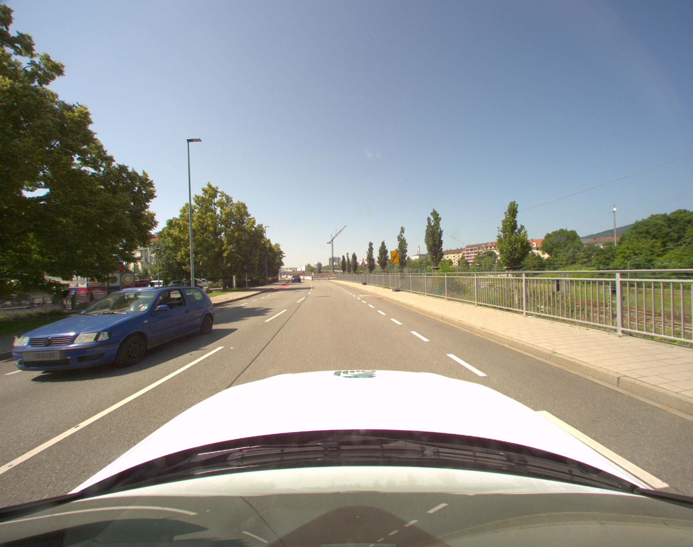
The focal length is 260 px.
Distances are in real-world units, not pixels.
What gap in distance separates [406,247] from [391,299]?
996 cm

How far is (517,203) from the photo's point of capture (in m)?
9.95

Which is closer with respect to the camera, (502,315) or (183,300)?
(183,300)

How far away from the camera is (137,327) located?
15.9 feet

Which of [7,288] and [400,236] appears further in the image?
[400,236]

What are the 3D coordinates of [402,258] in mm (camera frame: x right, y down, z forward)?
(4696, -1243, 23733)

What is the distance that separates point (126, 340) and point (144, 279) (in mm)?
73262

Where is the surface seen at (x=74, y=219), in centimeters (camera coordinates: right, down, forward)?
(-988, -184, 925)

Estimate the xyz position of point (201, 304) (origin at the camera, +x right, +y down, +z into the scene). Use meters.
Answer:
(-4.02, 0.86, 6.97)

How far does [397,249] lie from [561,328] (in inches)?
720

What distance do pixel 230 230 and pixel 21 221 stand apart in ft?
64.6

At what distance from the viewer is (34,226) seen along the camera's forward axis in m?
8.91

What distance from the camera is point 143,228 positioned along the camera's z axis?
11345mm

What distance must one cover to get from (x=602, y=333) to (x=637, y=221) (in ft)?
341

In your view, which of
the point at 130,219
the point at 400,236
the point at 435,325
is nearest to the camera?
the point at 435,325

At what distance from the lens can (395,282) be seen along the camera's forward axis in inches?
832

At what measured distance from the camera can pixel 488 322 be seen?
695 cm

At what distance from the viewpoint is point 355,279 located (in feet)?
135

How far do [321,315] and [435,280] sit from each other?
722 centimetres

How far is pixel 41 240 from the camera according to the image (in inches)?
402

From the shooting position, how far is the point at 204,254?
84.3 ft

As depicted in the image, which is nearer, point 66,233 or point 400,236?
point 66,233

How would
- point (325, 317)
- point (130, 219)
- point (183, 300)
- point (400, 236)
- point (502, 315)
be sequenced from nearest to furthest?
1. point (183, 300)
2. point (502, 315)
3. point (325, 317)
4. point (130, 219)
5. point (400, 236)
